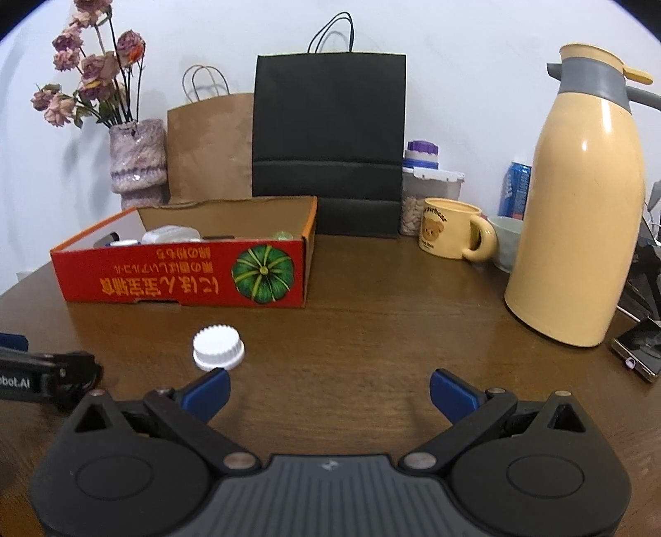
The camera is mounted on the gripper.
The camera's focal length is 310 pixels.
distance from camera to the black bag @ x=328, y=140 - 45.5 cm
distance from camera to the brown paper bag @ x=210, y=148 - 51.1 cm
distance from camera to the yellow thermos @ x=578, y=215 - 20.4 cm
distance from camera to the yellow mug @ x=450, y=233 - 42.4 cm
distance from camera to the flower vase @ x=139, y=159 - 47.8 cm
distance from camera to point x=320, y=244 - 47.5 cm
